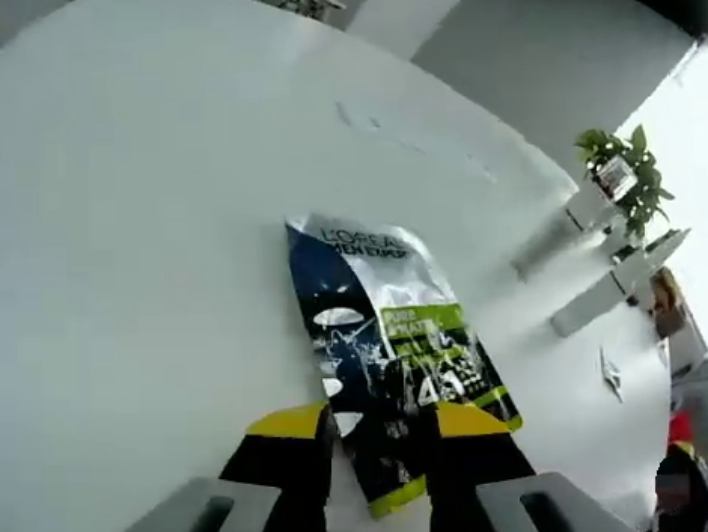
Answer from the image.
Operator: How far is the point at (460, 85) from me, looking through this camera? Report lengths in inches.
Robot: 105.6 in
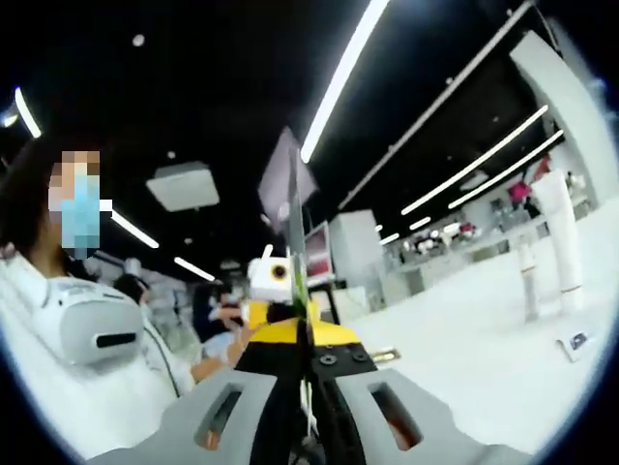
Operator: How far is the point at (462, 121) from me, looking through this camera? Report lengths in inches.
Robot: 93.0 in
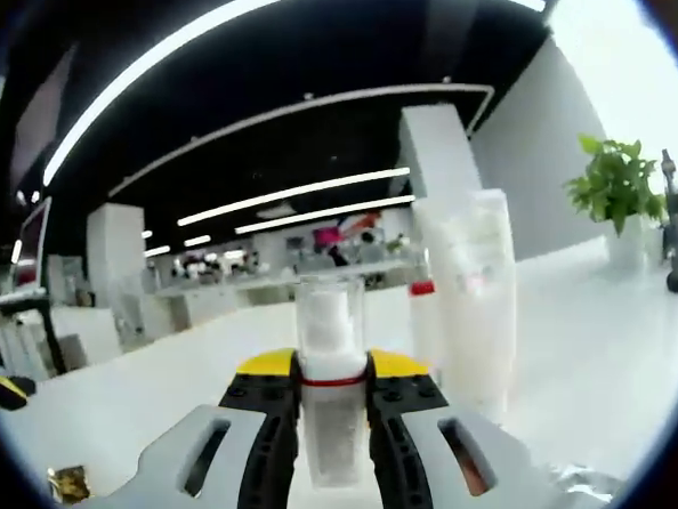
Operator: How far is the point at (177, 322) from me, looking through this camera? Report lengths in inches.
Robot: 115.1 in
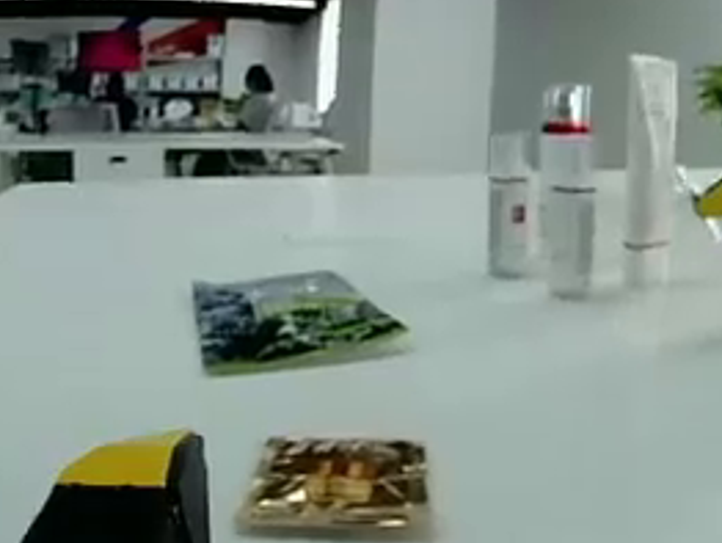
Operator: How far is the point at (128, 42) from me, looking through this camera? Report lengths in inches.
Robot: 177.0 in
